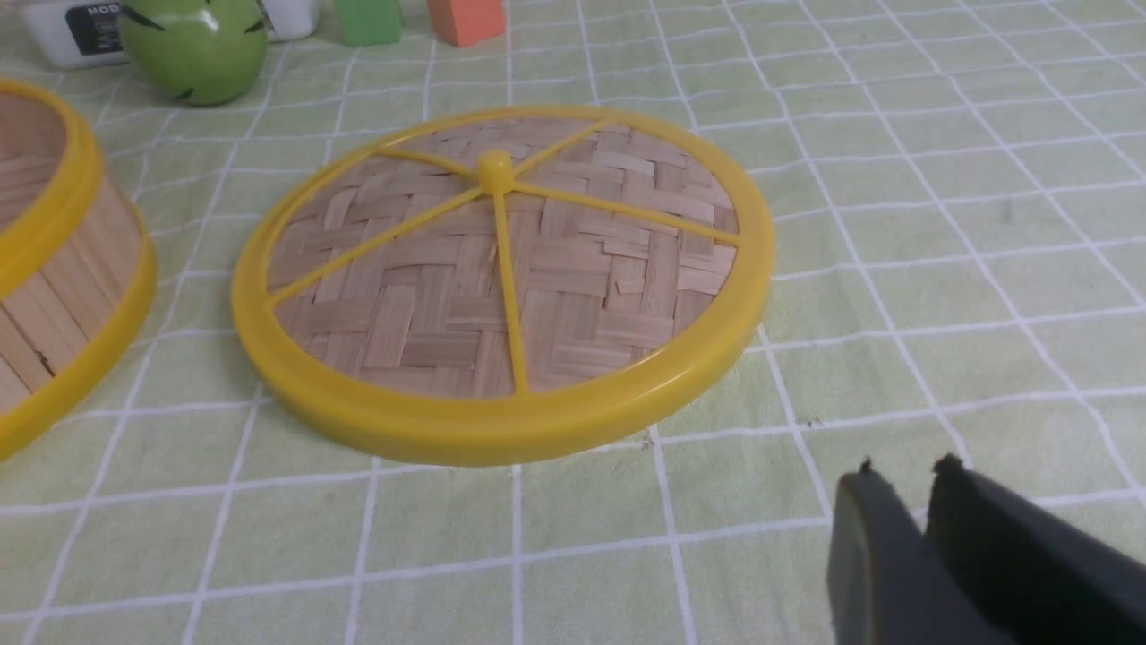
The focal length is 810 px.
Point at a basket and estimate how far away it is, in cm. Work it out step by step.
Position in the image: (499, 294)
Edges: (237, 326), (772, 247)
Span in pixels = sqrt((772 - 237)^2 + (326 - 247)^2) = 541 px
Physical span ≈ 21.1 cm
Depth = focal length * physical span / span in pixels = 810 * 21.1 / 541 = 31.6 cm
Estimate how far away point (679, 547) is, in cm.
25.2
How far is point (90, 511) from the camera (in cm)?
27.8
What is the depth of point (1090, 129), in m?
0.394
